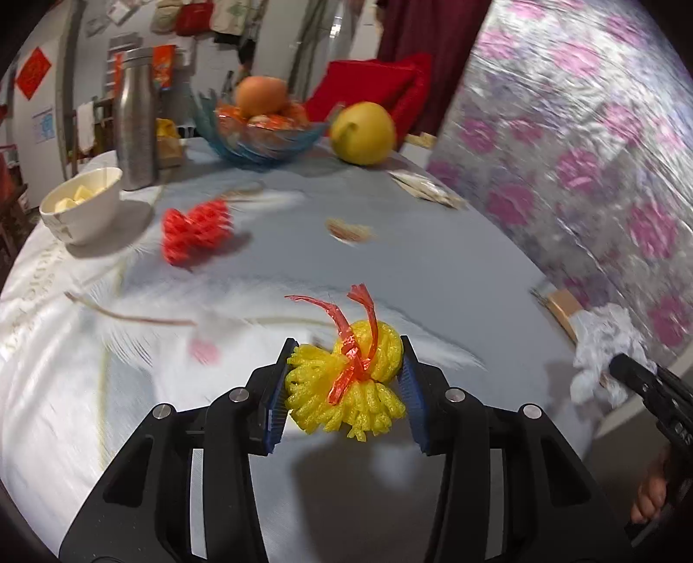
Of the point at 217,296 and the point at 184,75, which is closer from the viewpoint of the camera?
the point at 217,296

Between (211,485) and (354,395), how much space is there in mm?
60

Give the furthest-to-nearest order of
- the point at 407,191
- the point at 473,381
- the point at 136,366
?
the point at 407,191, the point at 473,381, the point at 136,366

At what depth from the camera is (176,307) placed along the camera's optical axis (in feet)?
0.593

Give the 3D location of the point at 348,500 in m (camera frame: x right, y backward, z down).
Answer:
(0.001, -0.114, 0.130)

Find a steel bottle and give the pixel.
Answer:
[134, 121]

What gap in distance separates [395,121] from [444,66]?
27.7cm

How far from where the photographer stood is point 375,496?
119mm

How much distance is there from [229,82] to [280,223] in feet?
7.335

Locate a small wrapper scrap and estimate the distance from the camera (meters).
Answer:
(349,230), 0.315 meters

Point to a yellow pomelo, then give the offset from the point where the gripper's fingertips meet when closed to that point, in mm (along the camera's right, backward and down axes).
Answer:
(362, 132), offset (27, -306, -298)

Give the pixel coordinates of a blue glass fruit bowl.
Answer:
(260, 134)

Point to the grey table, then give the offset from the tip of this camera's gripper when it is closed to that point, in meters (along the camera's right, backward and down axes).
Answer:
(282, 269), offset (-0.060, -0.111, -0.042)

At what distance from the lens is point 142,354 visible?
14.4cm

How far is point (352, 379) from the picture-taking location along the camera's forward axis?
0.092m

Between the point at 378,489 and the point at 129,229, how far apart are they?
1.112 feet

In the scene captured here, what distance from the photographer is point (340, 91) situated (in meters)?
0.861

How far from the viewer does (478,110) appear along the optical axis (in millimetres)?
512

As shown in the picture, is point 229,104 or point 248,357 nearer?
point 248,357

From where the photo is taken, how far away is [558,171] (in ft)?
1.320

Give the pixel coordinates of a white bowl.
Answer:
(82, 204)

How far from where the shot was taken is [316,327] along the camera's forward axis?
0.204 metres

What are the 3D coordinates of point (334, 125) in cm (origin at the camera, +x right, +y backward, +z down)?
(-2.6, -45.7, -29.2)
